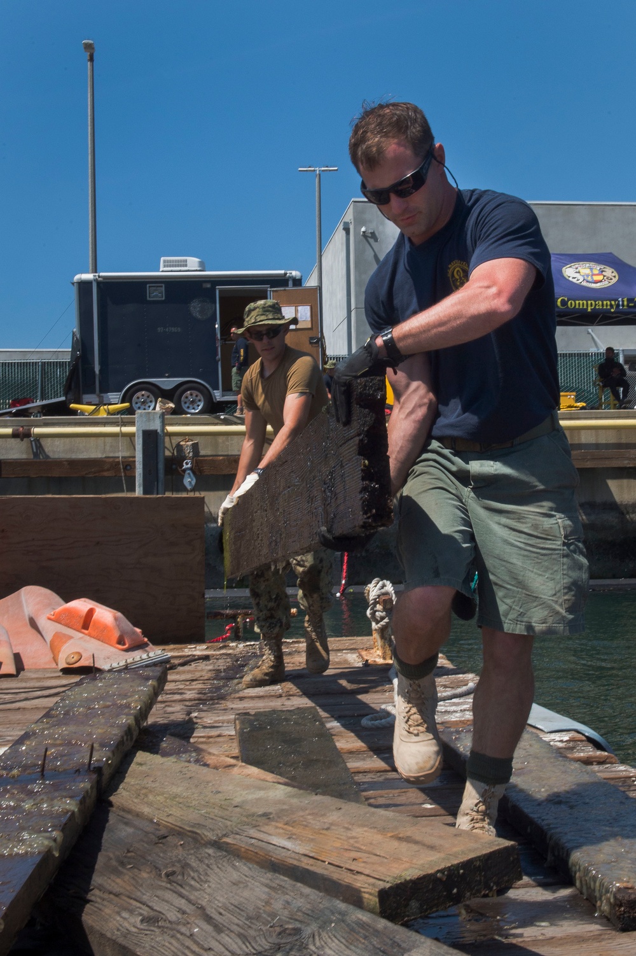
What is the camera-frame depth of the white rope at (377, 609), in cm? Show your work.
Edges: (376, 578), (377, 629)
Actual size parallel to the image plane ~ 28.3 cm
Apparent size = sqrt((377 - 376)**2 + (629 - 578)**2) = 51 px
Focal length ~ 840 px
Depth = focal length * actual size / apparent size = 840 * 28.3 / 51 = 466.1 cm
